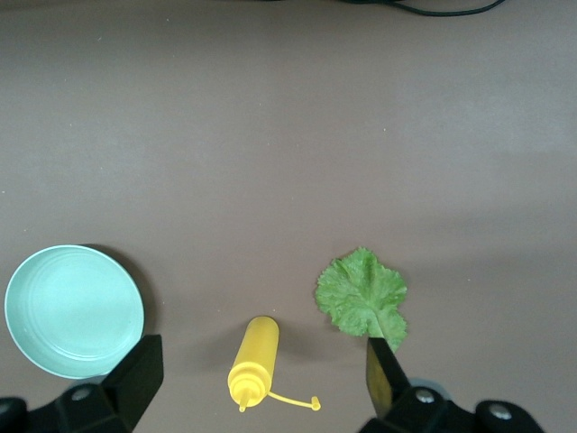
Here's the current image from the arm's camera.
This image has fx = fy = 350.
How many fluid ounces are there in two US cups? 16 fluid ounces
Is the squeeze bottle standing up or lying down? Lying on its side
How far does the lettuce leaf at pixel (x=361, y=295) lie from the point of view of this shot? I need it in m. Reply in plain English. Roughly 0.490 meters from the viewpoint.
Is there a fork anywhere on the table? No, there is no fork in view.
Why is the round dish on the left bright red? The round dish on the left is actually a pale turquoise, not red.
